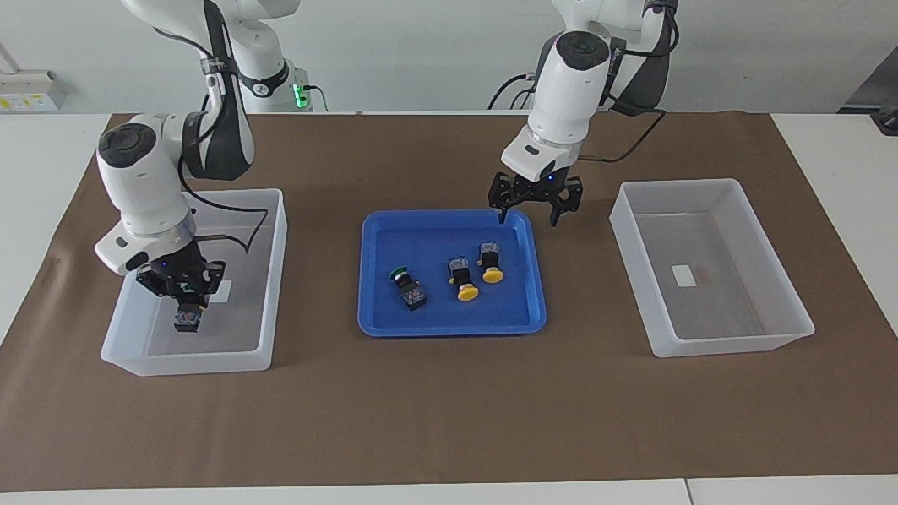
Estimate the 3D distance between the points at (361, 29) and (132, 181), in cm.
127.5
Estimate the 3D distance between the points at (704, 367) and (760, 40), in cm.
151.2
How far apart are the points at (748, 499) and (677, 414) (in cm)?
14.4
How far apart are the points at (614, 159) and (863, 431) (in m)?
0.646
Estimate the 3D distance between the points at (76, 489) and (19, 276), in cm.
42.9
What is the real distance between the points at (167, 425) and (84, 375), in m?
0.176
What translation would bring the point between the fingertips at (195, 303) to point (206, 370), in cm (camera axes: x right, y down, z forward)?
3.6, 10.5, -3.9
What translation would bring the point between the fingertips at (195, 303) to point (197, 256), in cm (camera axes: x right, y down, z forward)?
4.7, -9.1, -9.9
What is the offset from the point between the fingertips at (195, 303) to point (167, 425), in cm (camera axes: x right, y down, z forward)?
-0.6, 17.8, -8.5
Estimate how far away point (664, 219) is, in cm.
107.2
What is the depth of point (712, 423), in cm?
84.1
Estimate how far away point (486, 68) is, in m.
1.941
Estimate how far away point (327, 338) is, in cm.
91.2
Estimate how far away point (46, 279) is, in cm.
96.4
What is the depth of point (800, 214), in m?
1.096
